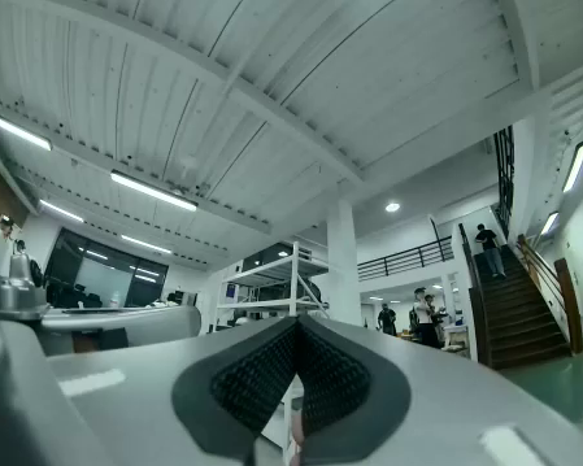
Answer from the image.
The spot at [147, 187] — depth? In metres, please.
About 2.105 m.

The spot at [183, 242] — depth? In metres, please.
About 4.571 m.

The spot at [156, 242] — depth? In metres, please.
About 4.634 m.

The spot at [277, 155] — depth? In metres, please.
About 2.113 m.

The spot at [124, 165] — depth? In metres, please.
About 2.211 m.

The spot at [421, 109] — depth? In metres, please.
About 1.410 m.

